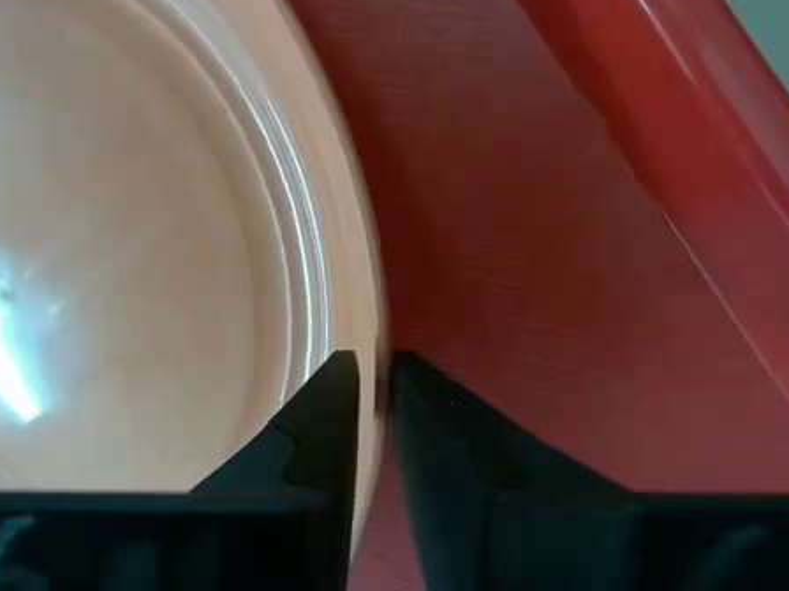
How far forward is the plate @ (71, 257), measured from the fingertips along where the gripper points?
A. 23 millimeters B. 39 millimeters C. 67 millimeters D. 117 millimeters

B

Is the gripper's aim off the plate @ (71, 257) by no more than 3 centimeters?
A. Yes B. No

B

